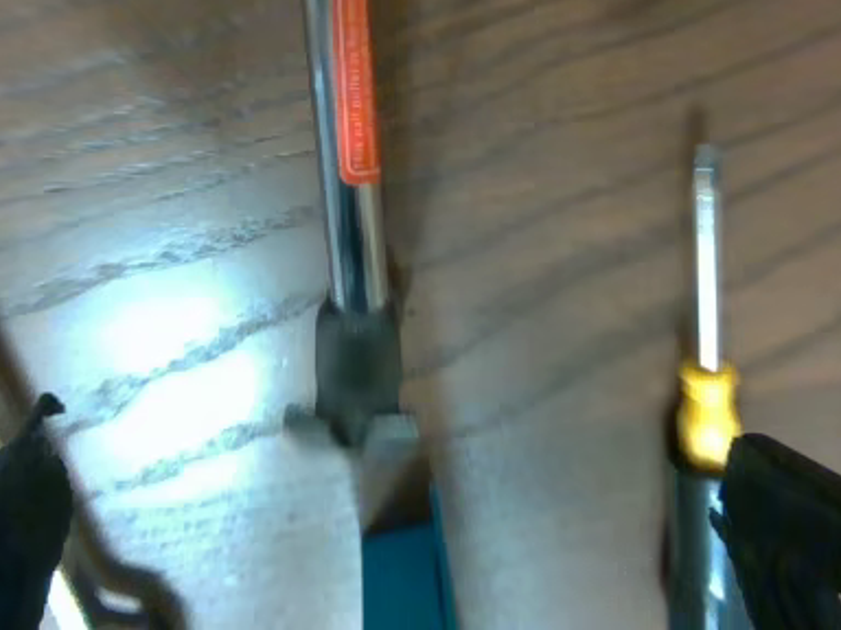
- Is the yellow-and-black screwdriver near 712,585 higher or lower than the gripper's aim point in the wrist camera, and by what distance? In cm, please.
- down by 7.6 centimetres
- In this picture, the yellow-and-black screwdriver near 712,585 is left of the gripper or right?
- right
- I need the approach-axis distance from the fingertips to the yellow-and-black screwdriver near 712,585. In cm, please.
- around 4.7 centimetres
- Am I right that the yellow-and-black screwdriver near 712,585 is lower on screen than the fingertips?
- yes
